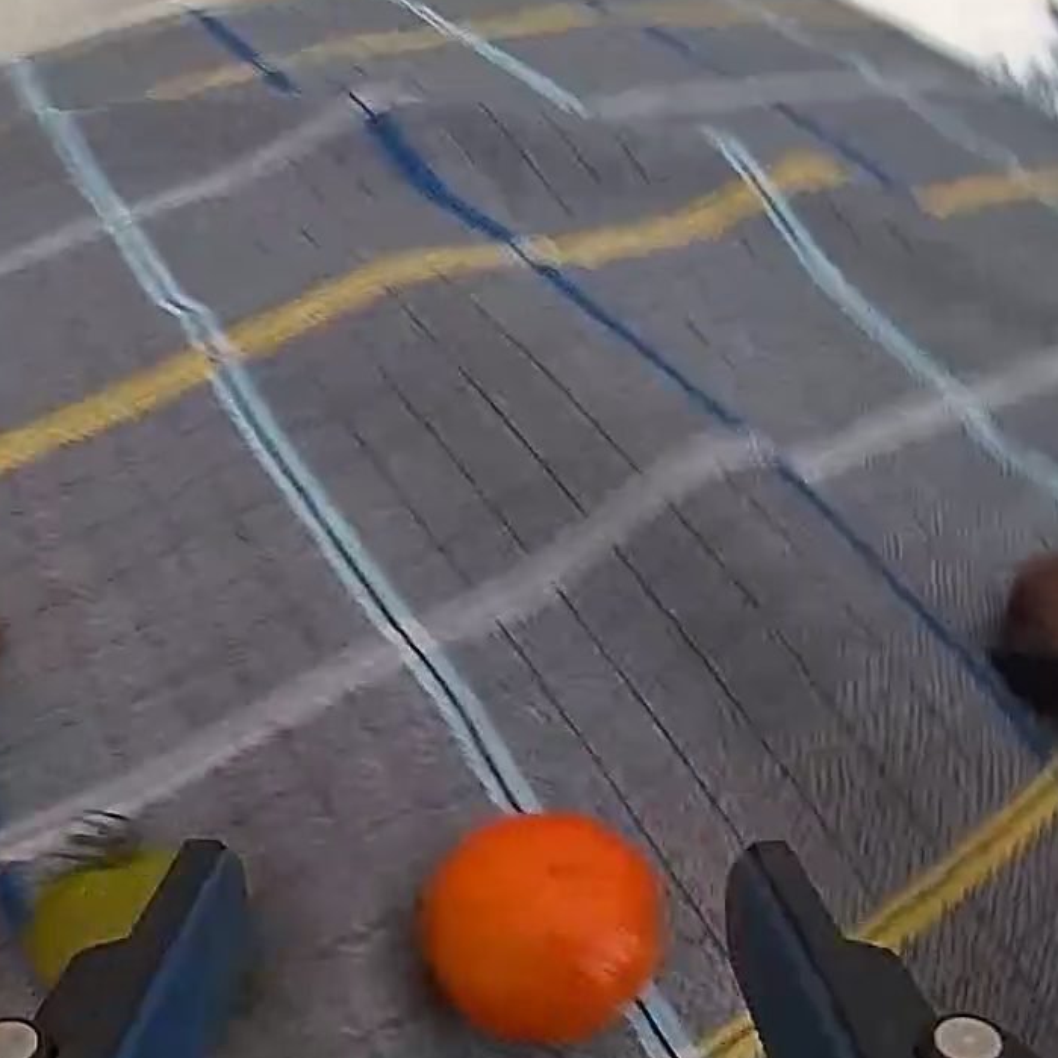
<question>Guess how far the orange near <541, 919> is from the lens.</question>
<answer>147 millimetres</answer>
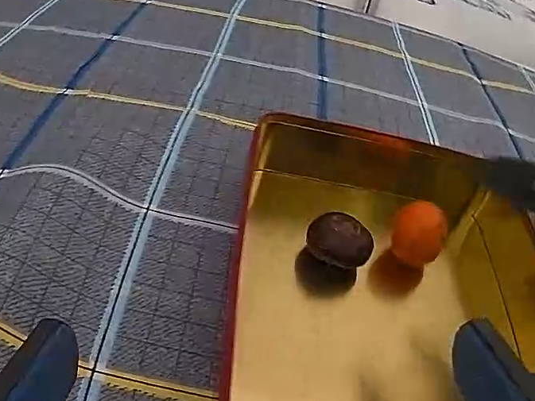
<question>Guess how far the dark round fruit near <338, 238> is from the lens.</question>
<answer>270 millimetres</answer>
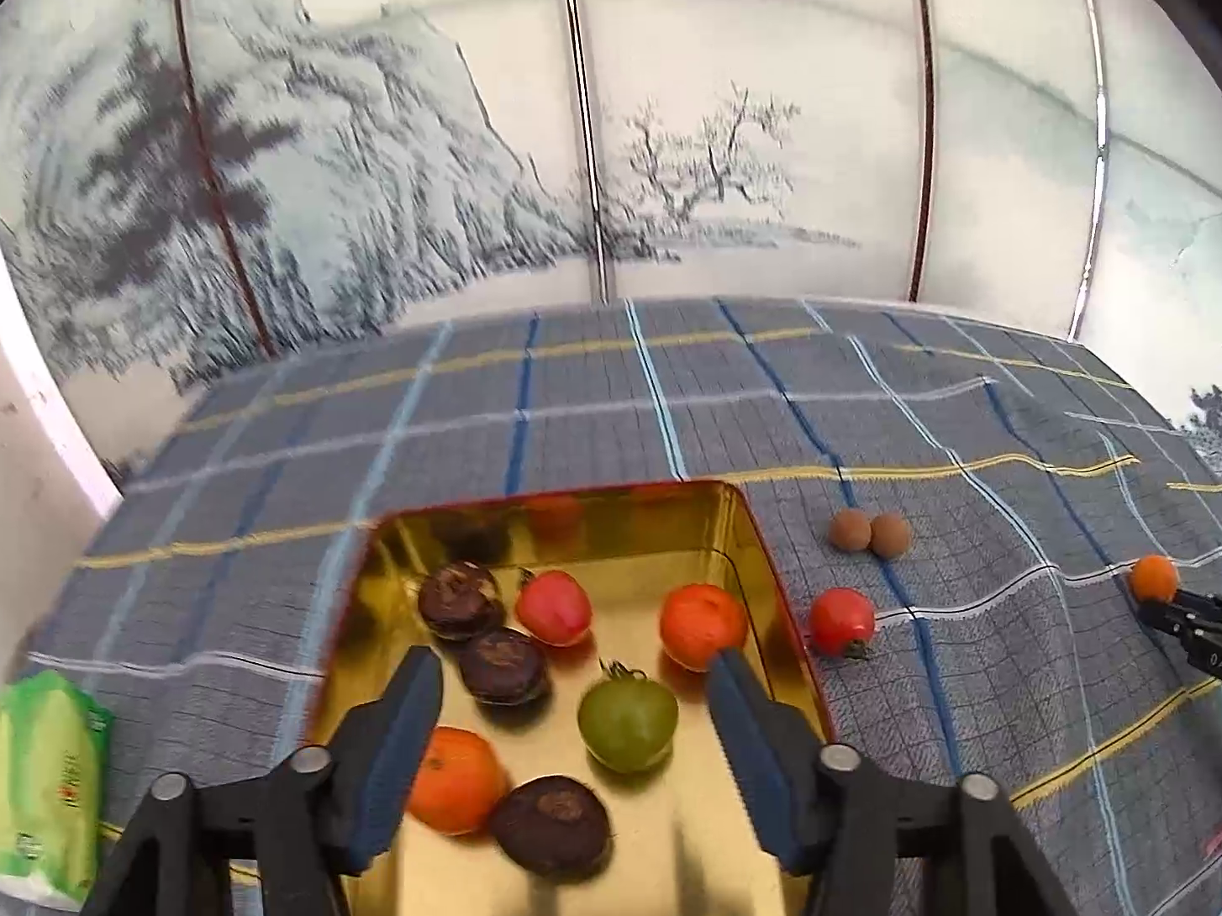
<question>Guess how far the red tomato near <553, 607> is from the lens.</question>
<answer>222 millimetres</answer>
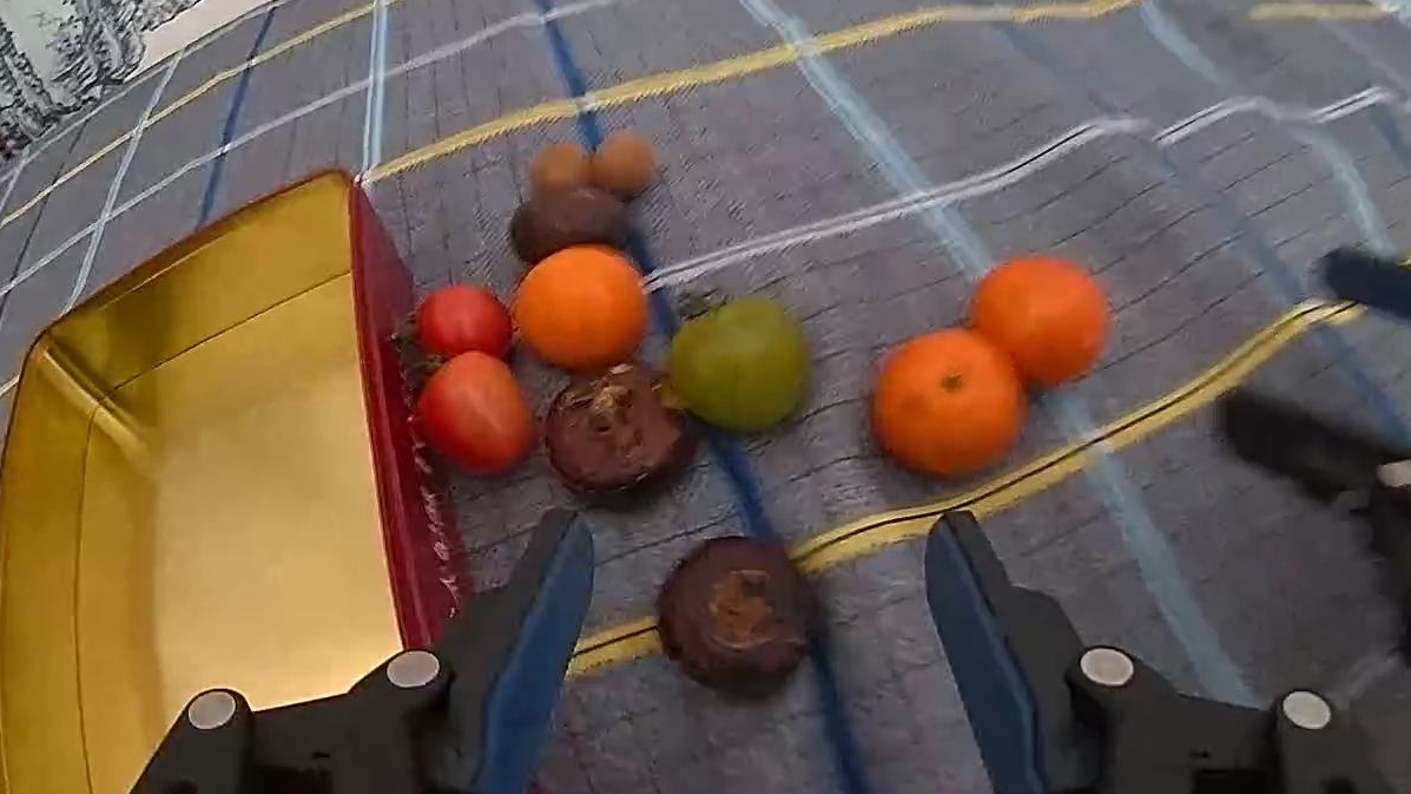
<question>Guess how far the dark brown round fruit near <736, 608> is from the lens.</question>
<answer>156 millimetres</answer>
